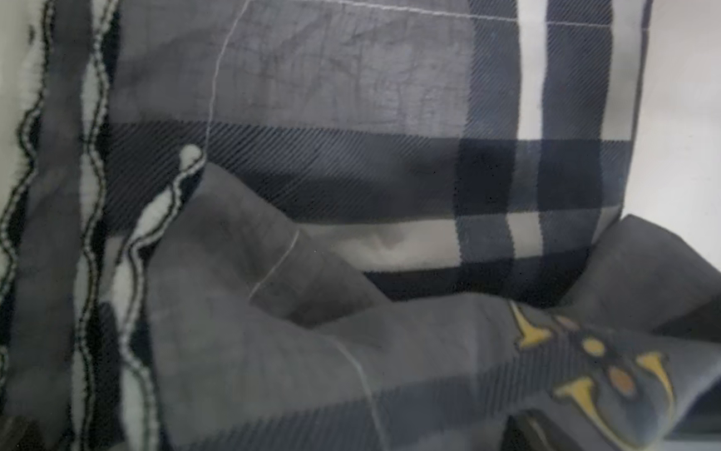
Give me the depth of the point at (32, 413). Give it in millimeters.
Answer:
108 millimeters
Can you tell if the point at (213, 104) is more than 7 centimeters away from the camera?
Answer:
Yep
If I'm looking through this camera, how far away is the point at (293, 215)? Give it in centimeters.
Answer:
12.7 centimeters
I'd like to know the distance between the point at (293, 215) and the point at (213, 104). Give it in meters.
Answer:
0.030 meters
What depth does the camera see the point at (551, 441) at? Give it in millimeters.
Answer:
96 millimeters
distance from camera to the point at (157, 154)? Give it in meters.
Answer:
0.106 meters
